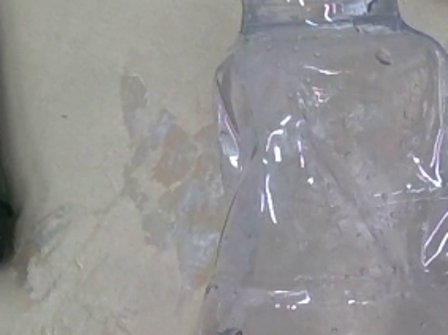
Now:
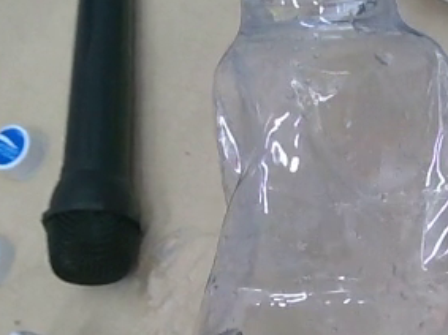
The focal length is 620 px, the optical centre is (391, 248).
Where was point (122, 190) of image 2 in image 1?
out of view
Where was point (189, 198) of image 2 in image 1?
[69, 169]
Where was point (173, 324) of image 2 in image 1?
[62, 319]
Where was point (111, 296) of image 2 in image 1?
out of view
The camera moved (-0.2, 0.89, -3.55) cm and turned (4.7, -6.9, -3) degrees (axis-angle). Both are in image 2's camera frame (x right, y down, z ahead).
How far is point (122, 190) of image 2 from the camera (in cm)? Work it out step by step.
In image 1: out of view, so can't triangulate
Estimated depth ≈ 33.2 cm
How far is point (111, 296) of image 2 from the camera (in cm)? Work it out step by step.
In image 1: out of view, so can't triangulate
Estimated depth ≈ 34.8 cm
